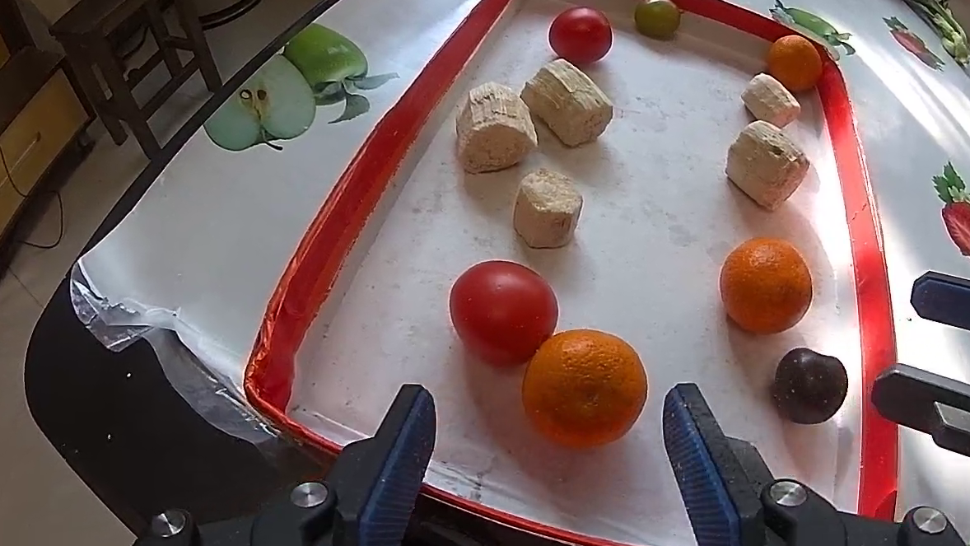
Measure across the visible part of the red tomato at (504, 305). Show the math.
Real size ≈ 3.0 cm
Edge pixels: (467, 347), (535, 272)
Size in pixels = sqrt((535 - 467)^2 + (347 - 272)^2) = 101 px
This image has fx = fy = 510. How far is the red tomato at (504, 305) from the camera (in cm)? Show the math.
Distance from the camera = focal length * real size / size in pixels = 510 * 3.0 / 101 = 15.1 cm
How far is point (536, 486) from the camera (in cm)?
14.4
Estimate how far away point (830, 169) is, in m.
0.24
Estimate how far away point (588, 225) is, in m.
0.20
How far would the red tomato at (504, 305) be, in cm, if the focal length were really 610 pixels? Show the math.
Distance from the camera = focal length * real size / size in pixels = 610 * 3.0 / 101 = 18.1 cm
